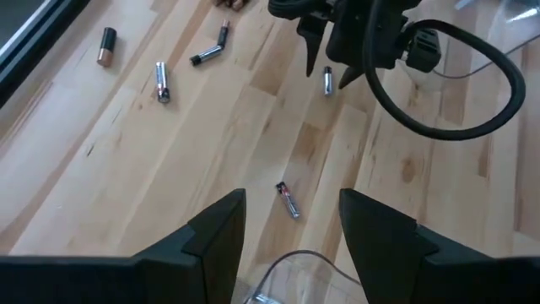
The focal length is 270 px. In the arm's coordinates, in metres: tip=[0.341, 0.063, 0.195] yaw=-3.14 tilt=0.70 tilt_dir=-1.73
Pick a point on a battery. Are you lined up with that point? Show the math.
Battery: at (328, 80)
Where the gripper would land if it went straight down: (256, 234)
Gap right in the image ≈ 0.093 m
Gap up in the image ≈ 0.201 m
Image right, in the arm's axes = (cos(yaw), sin(yaw)) = (cos(-3.14), sin(-3.14)) = (-1.000, -0.002)
Image up, in the arm's axes = (-sin(yaw), cos(yaw)) = (0.002, -1.000)
Move = gap right * image right + gap up * image up = 0.093 * (-1.000, -0.002) + 0.201 * (0.002, -1.000) = (-0.093, -0.201) m
Target = tip + move = (0.341, 0.063) + (-0.093, -0.201) = (0.248, -0.138) m
Length of the move = sqrt((-0.093)^2 + (-0.201)^2) = 0.221 m
Lined up (within 0.02 m)? 0.221 >= 0.02, so no
